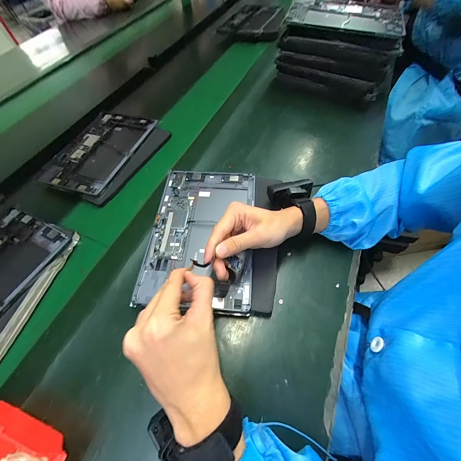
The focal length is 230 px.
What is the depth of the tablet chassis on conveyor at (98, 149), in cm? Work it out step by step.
Endpoints: (40, 180), (157, 121)
Real size ≈ 30.4 cm
Size in the image = sqrt((157 - 40)^2 + (180 - 121)^2) = 131 px
Distance = focal length * real size / size in the image = 230 * 30.4 / 131 = 53.4 cm
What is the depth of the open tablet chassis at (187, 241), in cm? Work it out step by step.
Endpoints: (216, 172), (216, 313)
Real size ≈ 23.8 cm
Size in the image = 313 - 172 = 141 px
Distance = focal length * real size / size in the image = 230 * 23.8 / 141 = 38.8 cm
